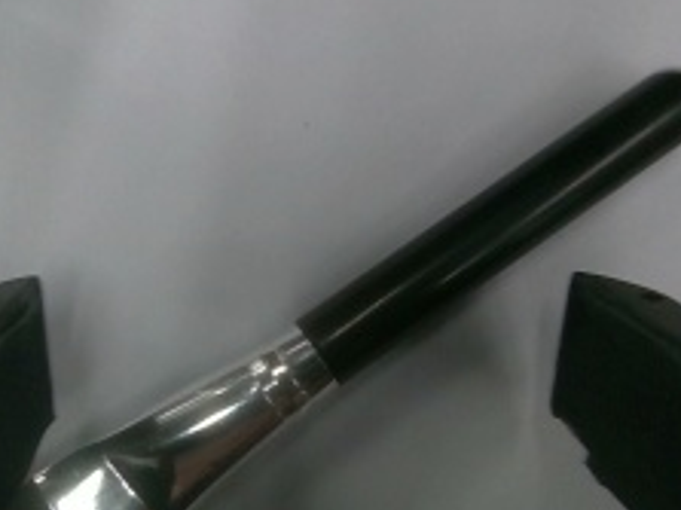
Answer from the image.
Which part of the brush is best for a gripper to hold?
Grip it by the handle.

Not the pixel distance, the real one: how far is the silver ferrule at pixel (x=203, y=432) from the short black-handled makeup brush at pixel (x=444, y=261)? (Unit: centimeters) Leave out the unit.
4.5

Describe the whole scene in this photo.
A brush with a glossy black handle and a shiny silver metal section lies diagonally on a plain, pale surface. Its handle points to the upper right, and its metal end reaches the lower left. Dark gripper fingers show at the left and right edges of the view.

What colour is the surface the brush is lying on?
The surface is a pale grey or off-white.

